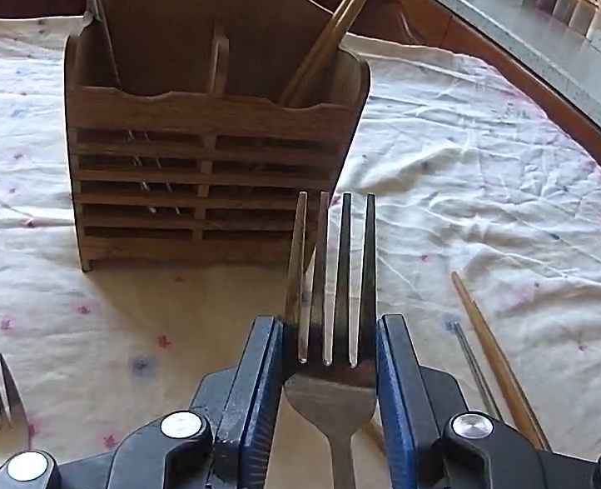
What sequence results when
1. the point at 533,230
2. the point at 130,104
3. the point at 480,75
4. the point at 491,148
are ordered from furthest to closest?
the point at 480,75 > the point at 491,148 > the point at 533,230 > the point at 130,104

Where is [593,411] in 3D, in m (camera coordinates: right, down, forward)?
(0.188, 0.112, 0.282)

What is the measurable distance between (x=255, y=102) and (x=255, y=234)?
0.088 meters

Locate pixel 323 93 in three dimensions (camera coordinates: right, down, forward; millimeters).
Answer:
(12, -82, 274)

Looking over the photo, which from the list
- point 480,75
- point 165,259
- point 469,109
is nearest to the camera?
point 165,259

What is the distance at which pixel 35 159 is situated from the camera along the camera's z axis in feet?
1.118

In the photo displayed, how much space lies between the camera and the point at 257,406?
92mm

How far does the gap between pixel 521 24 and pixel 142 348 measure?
0.881 metres

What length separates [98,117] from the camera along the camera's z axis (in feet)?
0.722

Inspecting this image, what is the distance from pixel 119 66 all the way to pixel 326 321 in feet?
0.647

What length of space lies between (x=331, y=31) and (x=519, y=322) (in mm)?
229

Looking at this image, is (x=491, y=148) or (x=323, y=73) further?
(x=491, y=148)

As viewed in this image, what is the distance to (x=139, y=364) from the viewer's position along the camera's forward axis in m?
0.249

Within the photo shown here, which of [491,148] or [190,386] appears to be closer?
[190,386]

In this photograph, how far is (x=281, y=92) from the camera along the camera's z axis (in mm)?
293

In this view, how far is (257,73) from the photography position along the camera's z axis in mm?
283

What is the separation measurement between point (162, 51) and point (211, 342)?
16.0cm

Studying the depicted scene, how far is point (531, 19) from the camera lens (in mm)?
912

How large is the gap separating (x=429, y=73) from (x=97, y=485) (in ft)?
2.079

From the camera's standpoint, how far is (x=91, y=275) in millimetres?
281

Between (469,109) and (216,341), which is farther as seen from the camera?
(469,109)

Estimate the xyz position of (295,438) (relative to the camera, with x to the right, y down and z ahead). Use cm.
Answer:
(-0.3, 9.5, 23.9)

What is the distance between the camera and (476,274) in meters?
0.360
